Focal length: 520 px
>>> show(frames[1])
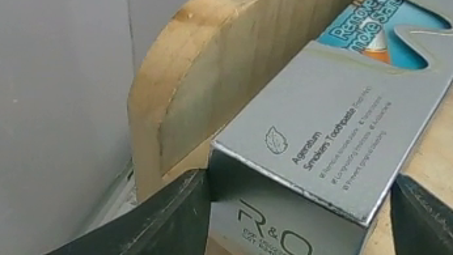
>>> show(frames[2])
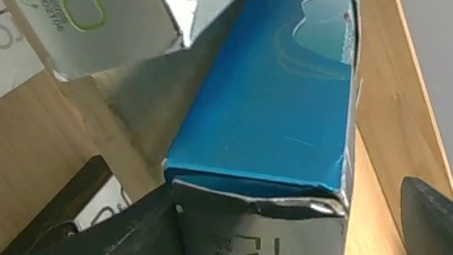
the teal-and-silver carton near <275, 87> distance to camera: 5.3 inches
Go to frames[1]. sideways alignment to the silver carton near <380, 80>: right by 1.0 inches
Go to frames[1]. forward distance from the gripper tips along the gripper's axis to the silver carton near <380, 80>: 1.2 inches
